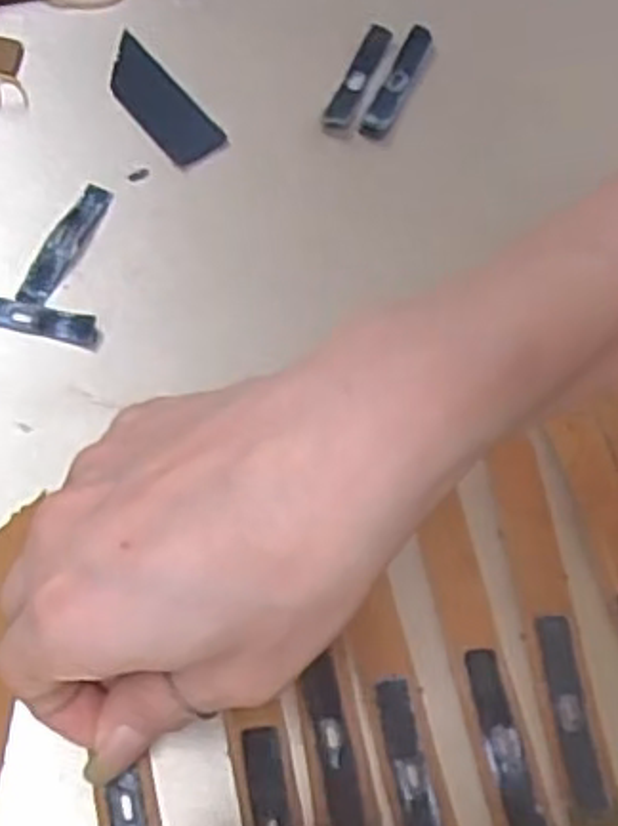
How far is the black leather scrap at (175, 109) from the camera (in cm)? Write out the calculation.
Edge pixels: (120, 38), (223, 149)
Real span ≈ 5.7 cm
Span in the image = sqrt((223 - 120)^2 + (149 - 38)^2) = 151 px
Focal length ≈ 1070 px
Depth = focal length * real span / span in the image = 1070 * 5.7 / 151 = 40.4 cm
